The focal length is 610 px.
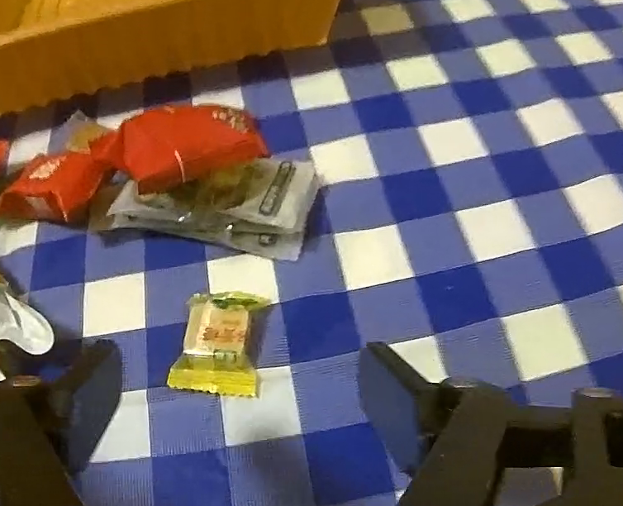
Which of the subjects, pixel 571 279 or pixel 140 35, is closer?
pixel 571 279

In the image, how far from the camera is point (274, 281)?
251 millimetres

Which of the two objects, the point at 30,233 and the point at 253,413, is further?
the point at 30,233

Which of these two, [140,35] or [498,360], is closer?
[498,360]

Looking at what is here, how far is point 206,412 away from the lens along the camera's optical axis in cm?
21.9

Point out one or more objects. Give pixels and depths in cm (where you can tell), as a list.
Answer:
- clear flat pack [231,203]
- empty orange tray [157,46]: 31.4 cm
- small yellow candy [220,344]: 22.3 cm

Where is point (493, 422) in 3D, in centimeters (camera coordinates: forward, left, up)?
(8.4, -2.7, -2.4)

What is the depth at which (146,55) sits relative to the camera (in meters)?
0.318

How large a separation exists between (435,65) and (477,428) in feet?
0.914

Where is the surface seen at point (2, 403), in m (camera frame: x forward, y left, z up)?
(0.083, 0.046, -0.023)

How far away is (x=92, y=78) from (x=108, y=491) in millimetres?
229

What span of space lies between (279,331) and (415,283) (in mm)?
57

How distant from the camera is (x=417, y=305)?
0.784 feet

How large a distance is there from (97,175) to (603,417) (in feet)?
0.759

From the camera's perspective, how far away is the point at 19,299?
0.246 metres

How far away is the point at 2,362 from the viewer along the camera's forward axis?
0.702ft

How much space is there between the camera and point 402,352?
0.745 ft

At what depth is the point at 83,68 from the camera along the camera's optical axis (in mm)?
313
